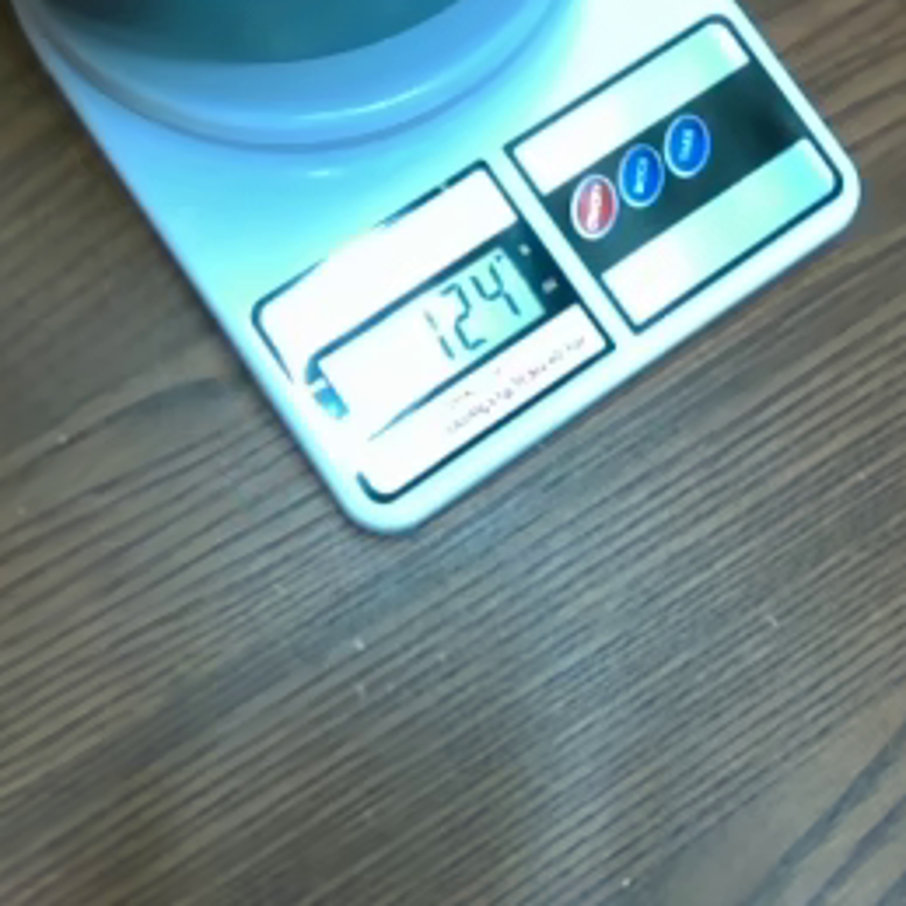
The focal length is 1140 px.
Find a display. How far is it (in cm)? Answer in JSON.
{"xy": [428, 341], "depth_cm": 26.5}
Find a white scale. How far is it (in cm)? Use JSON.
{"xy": [466, 208], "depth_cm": 27.1}
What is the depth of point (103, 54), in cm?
25.9
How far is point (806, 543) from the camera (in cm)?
27.4
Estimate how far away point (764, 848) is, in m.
0.257
